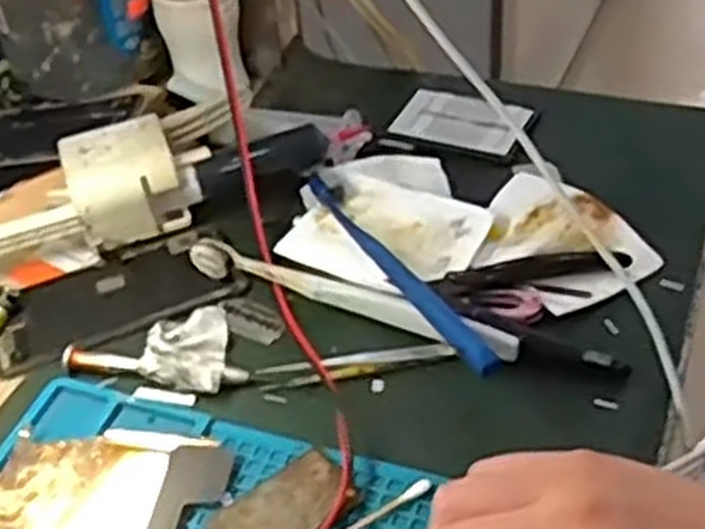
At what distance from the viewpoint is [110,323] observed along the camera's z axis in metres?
0.528

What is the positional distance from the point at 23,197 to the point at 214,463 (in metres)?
0.236

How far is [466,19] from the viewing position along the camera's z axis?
1.312m

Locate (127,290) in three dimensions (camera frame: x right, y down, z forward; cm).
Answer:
(-12.4, 1.5, 54.4)

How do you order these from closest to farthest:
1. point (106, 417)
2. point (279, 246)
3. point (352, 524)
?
point (352, 524) → point (106, 417) → point (279, 246)

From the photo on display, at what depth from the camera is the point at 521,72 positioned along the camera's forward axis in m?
2.676

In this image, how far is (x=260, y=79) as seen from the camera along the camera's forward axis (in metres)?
0.700

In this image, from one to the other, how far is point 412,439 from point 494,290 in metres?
0.091

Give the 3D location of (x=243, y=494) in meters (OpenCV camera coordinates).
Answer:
(-0.048, 0.100, 0.434)

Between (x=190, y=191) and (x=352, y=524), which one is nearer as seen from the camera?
(x=352, y=524)

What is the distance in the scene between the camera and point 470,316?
48.5 centimetres

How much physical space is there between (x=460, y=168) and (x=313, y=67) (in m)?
0.160

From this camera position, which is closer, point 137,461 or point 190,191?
point 137,461

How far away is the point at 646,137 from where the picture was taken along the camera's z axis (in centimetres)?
62.9

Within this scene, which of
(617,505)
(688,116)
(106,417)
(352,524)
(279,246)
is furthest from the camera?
(688,116)

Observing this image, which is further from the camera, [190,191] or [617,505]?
[190,191]

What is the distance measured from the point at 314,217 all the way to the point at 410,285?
0.091 meters

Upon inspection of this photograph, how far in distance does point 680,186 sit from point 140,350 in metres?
0.349

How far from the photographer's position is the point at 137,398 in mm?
480

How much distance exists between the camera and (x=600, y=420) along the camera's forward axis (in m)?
0.455

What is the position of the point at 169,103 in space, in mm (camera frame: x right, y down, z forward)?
(-124, -109, 670)

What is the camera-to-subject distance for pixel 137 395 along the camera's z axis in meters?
0.482

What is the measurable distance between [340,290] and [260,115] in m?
0.178
